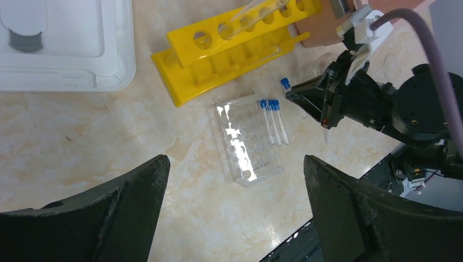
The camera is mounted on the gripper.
Query: Left or right of the gripper: the blue cap seen at x=285, y=82?
Result: right
Query: How far is the blue cap seen at x=285, y=82 beyond where the jaws currently end, along the gripper axis (m)? A rough figure will do.
Result: around 0.26 m
